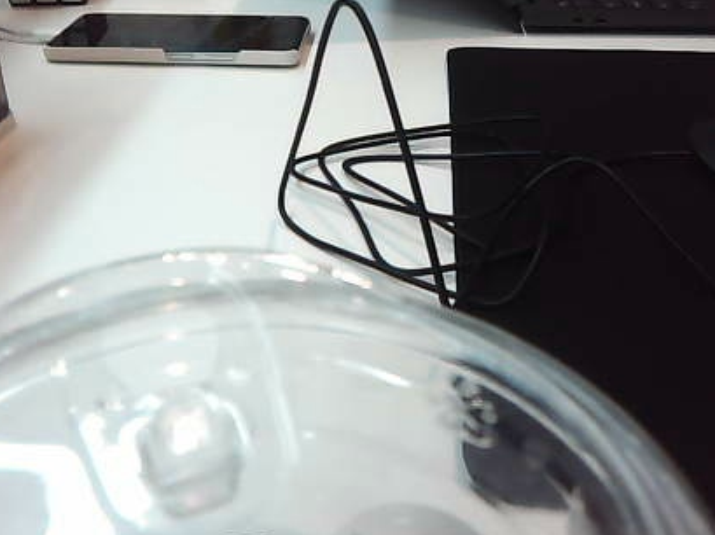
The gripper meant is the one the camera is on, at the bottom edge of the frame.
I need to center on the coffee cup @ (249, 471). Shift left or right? left
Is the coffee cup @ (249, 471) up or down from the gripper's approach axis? down
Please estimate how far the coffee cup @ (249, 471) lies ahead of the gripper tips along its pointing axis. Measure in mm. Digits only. 86
